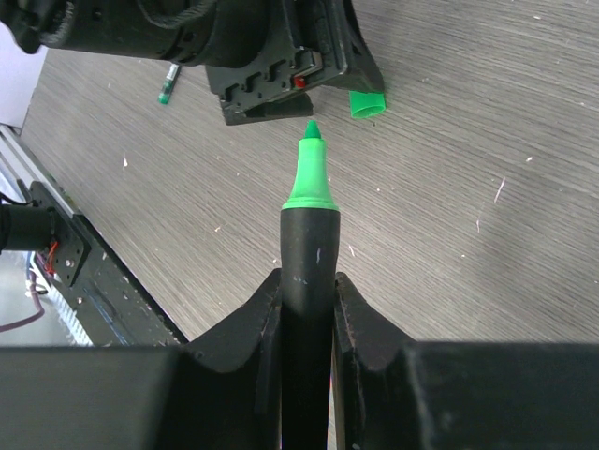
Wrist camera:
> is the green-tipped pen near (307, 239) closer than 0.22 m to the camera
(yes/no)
Yes
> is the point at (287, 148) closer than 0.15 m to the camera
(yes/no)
No
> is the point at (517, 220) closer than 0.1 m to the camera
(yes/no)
No
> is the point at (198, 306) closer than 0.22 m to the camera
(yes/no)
No
